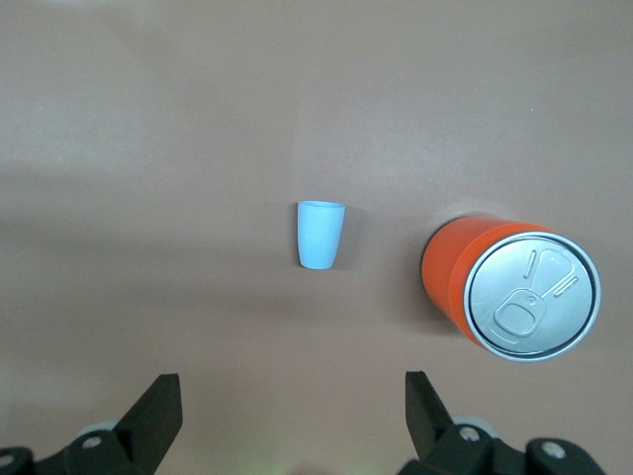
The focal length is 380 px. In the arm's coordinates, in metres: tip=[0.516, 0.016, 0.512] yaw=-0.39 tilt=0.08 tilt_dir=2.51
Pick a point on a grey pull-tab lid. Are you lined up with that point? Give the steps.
Grey pull-tab lid: pixel (514, 287)
Where the gripper would land: (331, 248)
Offset right in the picture ≈ 0.229 m
Offset up in the picture ≈ -0.031 m
Picture right, in the arm's axes = (cos(yaw), sin(yaw)) = (cos(-0.39), sin(-0.39)) = (0.925, -0.380)
Picture up, in the arm's axes = (-sin(yaw), cos(yaw)) = (0.380, 0.925)
Move = offset right * picture right + offset up * picture up = 0.229 * (0.925, -0.380) + (-0.031) * (0.380, 0.925) = (0.200, -0.116) m
Goal = tip + move = (0.516, 0.016) + (0.200, -0.116) = (0.716, -0.100) m
Distance to move = sqrt(0.200^2 + (-0.116)^2) = 0.231 m
Lined up (within 0.02 m)? 0.231 >= 0.02, so no
